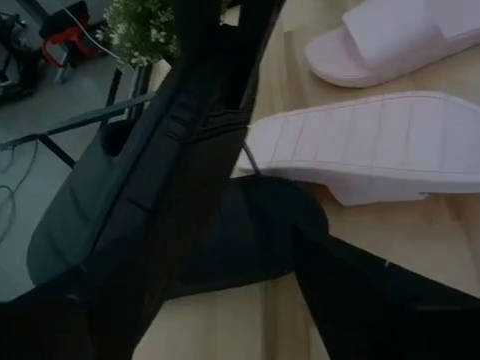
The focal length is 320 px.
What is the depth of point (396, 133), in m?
0.28
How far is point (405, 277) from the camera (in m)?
0.07
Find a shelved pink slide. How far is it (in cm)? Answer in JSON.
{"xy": [394, 146], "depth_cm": 27.6}
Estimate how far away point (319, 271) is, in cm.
8.6
